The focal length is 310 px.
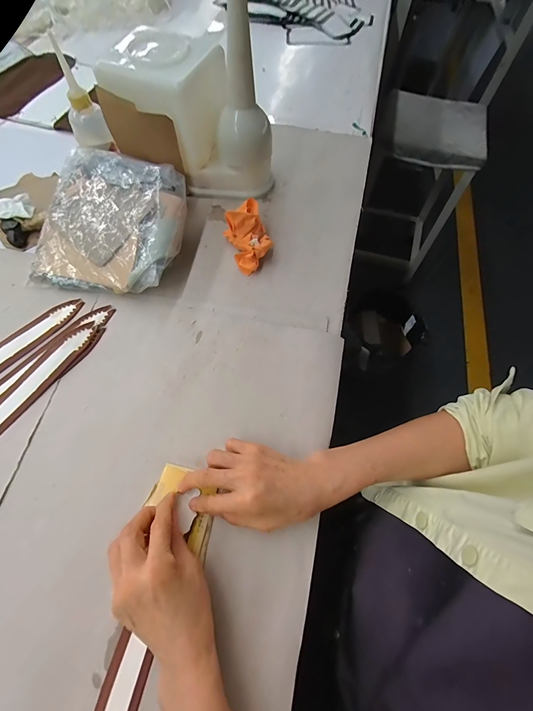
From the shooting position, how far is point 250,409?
1.237 ft

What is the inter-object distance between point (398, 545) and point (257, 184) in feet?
1.84

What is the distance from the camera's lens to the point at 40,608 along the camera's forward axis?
30.6cm

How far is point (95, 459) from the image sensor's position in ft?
1.19

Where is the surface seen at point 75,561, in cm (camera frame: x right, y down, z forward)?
(-19.7, 21.2, 31.8)

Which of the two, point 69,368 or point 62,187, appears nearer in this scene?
point 69,368

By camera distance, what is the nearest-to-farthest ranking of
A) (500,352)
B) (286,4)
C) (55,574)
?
(55,574) → (286,4) → (500,352)

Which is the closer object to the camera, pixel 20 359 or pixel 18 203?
pixel 20 359

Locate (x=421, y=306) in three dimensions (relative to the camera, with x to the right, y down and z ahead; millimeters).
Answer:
(710, -223, 1413)

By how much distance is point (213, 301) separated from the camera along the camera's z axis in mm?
448

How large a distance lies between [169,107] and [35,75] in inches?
22.22

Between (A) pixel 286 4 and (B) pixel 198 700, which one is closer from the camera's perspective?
(B) pixel 198 700

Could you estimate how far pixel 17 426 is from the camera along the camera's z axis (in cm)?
37.8

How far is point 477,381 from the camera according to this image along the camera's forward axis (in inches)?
53.27

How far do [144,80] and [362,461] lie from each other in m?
0.57

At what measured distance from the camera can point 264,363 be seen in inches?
15.94

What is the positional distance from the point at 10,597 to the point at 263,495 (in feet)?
0.92

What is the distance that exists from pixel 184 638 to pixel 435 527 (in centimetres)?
24.2

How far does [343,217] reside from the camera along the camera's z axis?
0.51m

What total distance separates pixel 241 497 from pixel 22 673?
260 millimetres

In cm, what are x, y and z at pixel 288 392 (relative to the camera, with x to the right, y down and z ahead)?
(2.8, 4.6, 39.0)

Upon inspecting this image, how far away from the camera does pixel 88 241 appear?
45.1cm

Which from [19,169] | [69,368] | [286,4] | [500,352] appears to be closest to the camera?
[69,368]
